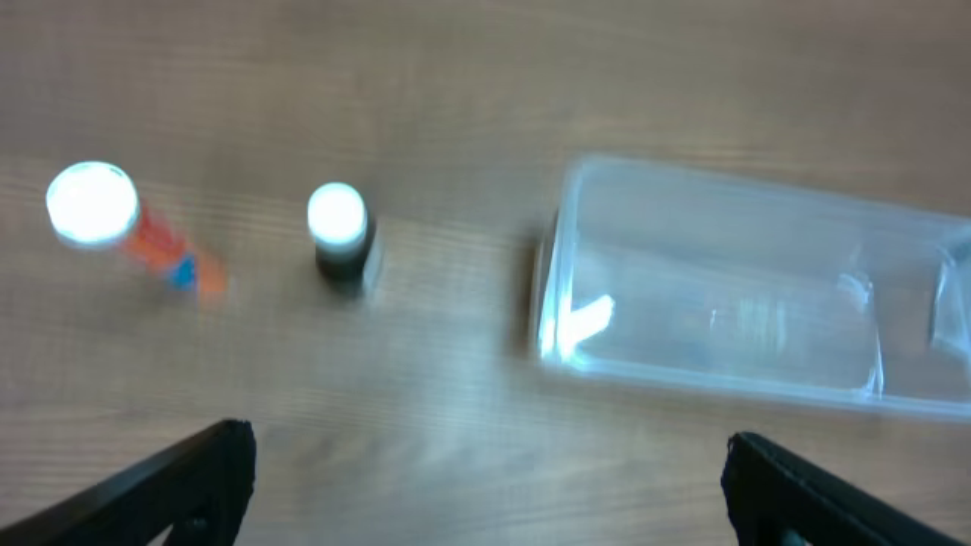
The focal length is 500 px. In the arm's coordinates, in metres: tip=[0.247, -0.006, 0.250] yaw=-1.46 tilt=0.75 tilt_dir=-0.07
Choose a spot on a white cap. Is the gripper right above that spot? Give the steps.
White cap: pixel (93, 196)
Spot straight below the gripper: (424, 425)
Gap right in the image: about -0.159 m
Gap up in the image: about 0.099 m
Image right, in the arm's axes = (cos(yaw), sin(yaw)) = (cos(-1.46), sin(-1.46)) = (0.111, -0.994)
Image up, in the arm's axes = (-sin(yaw), cos(yaw)) = (0.994, 0.111)
Move = gap right * image right + gap up * image up = -0.159 * (0.111, -0.994) + 0.099 * (0.994, 0.111) = (0.081, 0.169) m
Goal = tip + move = (0.247, -0.006) + (0.081, 0.169) = (0.328, 0.163) m
Length of the move = sqrt(0.081^2 + 0.169^2) = 0.187 m
Lined up (within 0.02 m)? 0.187 >= 0.02, so no
